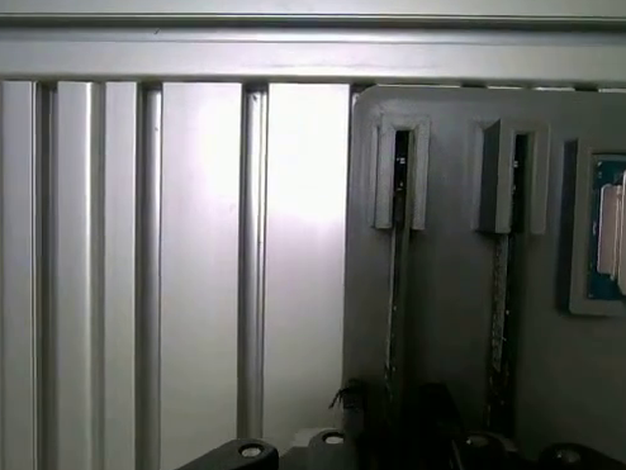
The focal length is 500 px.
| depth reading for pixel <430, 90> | 17.4 centimeters |
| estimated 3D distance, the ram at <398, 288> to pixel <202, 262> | 7.4 centimeters |
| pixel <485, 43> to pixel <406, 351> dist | 11.4 centimeters |
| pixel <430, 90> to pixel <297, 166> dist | 5.4 centimeters |
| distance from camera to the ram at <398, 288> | 16.8 centimeters |
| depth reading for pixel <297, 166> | 18.3 centimeters |
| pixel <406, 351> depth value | 17.3 centimeters |
